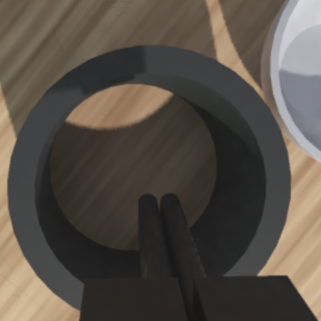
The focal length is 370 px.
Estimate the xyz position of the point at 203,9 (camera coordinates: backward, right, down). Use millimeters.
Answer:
(-166, 19, -67)

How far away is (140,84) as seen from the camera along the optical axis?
16.5 cm

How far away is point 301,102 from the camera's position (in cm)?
17.6

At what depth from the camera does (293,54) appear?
172 millimetres

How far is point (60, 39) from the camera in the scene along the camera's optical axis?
0.156 meters

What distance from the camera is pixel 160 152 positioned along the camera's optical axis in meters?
0.170

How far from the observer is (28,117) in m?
0.112

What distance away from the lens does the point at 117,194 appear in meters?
0.169

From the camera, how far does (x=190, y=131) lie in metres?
0.172

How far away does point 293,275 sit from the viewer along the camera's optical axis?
191 mm
